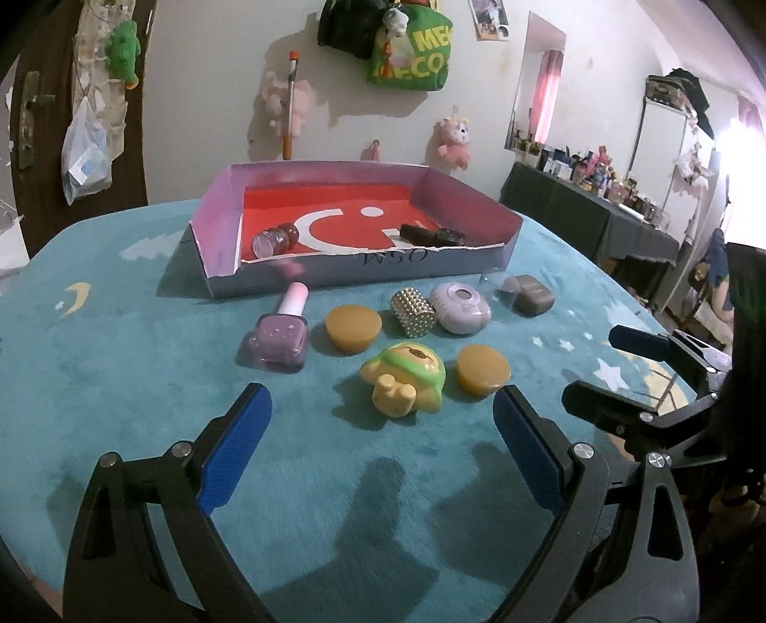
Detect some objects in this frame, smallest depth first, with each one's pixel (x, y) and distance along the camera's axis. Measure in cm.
- yellow green toy figurine: [406, 376], 14.8 cm
- purple nail polish bottle: [279, 342], 17.2 cm
- round tan cap: [482, 370], 17.8 cm
- round tan cap: [352, 328], 19.4 cm
- gold studded cylinder: [417, 317], 20.7 cm
- black bottle: [417, 236], 33.7 cm
- pink cardboard box: [491, 229], 33.7 cm
- pink plush toy: [275, 95], 87.7 cm
- pink plush toy: [454, 151], 117.6 cm

